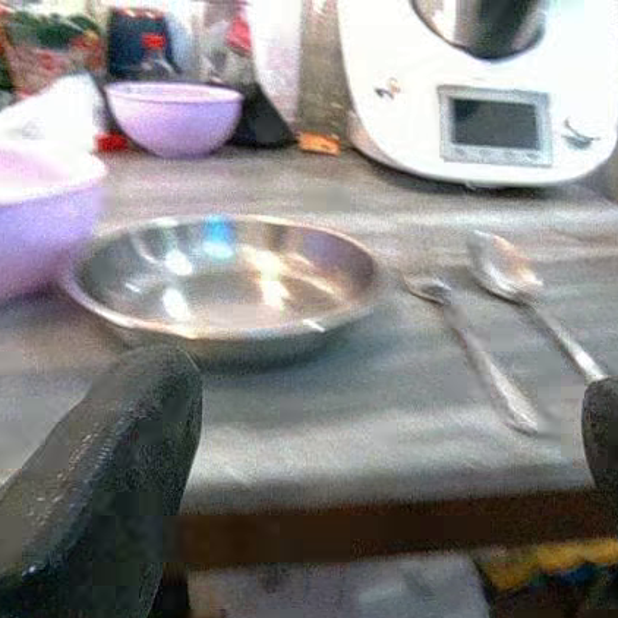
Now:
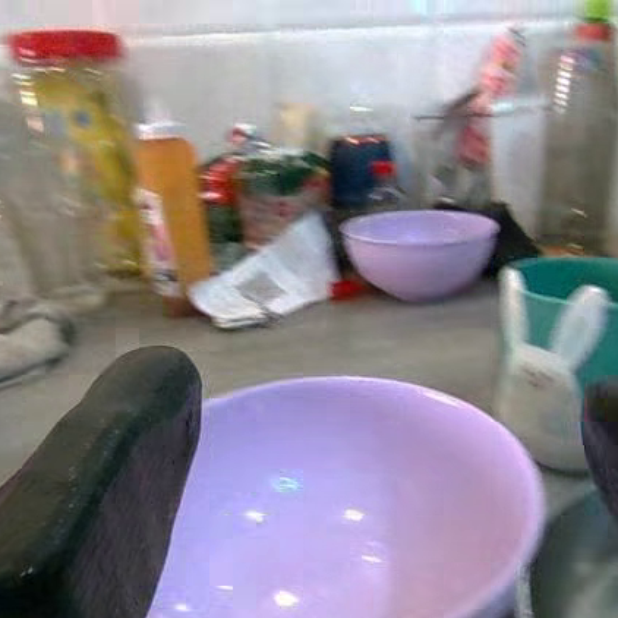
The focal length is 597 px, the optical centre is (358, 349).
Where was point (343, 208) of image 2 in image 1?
[120, 75]
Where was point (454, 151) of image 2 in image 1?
[224, 36]
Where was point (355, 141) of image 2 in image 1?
[132, 13]
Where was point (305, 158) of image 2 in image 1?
[74, 20]
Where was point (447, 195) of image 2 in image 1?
[216, 75]
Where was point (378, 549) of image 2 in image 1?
hidden
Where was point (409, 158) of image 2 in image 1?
[187, 40]
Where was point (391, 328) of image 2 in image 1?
[134, 169]
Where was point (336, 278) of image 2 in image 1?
[103, 134]
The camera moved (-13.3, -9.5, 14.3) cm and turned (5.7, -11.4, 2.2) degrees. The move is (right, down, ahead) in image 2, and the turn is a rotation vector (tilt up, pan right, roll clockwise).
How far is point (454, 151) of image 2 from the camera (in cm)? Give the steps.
Same point in image 1: (224, 36)
Lens distortion: small
Without the rotation = (224, 36) rotated by (-5.7, 11.4, -2.2) degrees = (338, 118)
Shift in x = 338 − 454 = -116 px
Pixels from centre = 338 − 358 = -20 px
Depth = (focal length × move right − pixels from centre × move ahead) / shift = (597 × (-13.3) − (-20) × 14.3) / (-116) = (-7940.1 − (-286)) / (-116) = -7654.1 / (-116) = 66.0 cm
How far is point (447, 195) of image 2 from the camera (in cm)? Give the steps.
Same point in image 1: (216, 75)
Lens distortion: small
Without the rotation = (216, 75) rotated by (-5.7, 11.4, -2.2) degrees = (332, 153)
Shift in x = 332 − 447 = -115 px
Pixels from centre = 332 − 358 = -26 px
Depth = (focal length × move right − pixels from centre × move ahead) / shift = (597 × (-13.3) − (-26) × 14.3) / (-115) = (-7940.1 − (-371.8)) / (-115) = -7568.3 / (-115) = 65.8 cm
